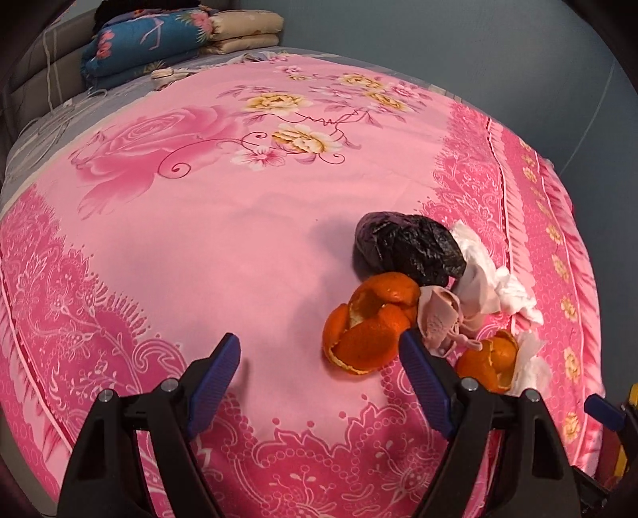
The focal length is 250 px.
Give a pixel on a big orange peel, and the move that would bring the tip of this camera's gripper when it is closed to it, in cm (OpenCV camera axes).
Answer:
(369, 323), offset (2.7, -0.7, -0.3)

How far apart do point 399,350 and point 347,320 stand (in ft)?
0.110

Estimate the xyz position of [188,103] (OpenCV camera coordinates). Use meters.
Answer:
(-0.260, -0.333, 0.352)

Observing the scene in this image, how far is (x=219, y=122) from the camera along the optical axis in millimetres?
309

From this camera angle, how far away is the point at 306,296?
0.170m

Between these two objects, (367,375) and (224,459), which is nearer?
(224,459)

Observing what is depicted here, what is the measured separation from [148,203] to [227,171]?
9.3 cm

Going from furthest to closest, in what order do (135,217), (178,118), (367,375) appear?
1. (178,118)
2. (135,217)
3. (367,375)

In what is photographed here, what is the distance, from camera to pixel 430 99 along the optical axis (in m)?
0.528

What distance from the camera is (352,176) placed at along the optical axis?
0.267 metres

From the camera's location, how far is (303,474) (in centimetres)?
10.2

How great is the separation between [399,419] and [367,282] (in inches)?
3.53

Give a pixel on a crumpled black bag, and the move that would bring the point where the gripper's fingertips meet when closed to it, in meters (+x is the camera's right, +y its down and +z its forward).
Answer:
[407,247], offset (0.055, -0.049, 0.015)

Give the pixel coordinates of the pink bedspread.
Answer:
[239,247]

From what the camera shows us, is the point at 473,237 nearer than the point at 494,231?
Yes

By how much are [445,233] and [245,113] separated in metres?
0.359

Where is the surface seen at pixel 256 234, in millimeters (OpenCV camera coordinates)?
(-51, -30, 195)

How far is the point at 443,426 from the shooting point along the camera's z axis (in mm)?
64

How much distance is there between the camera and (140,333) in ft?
0.424

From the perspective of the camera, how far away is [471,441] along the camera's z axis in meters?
0.046
